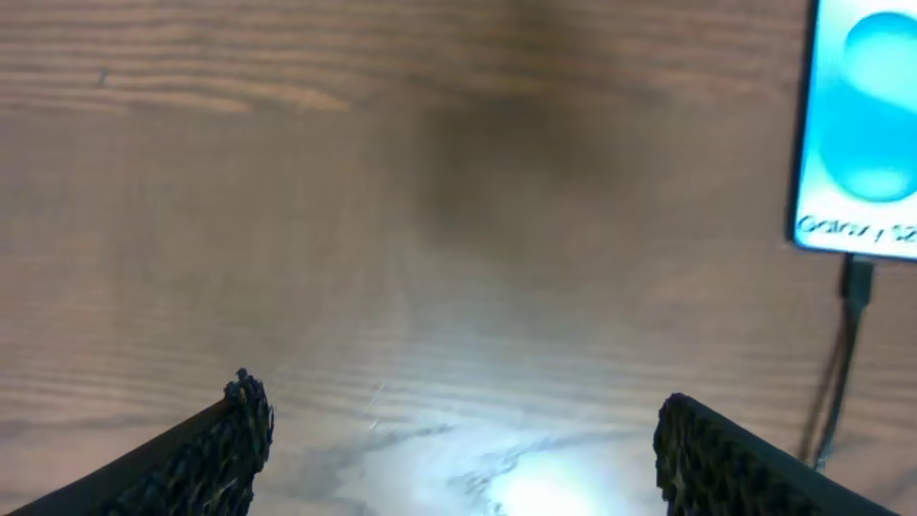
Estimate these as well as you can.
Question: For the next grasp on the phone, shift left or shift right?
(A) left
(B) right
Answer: B

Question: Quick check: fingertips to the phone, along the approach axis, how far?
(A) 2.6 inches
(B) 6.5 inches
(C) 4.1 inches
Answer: B

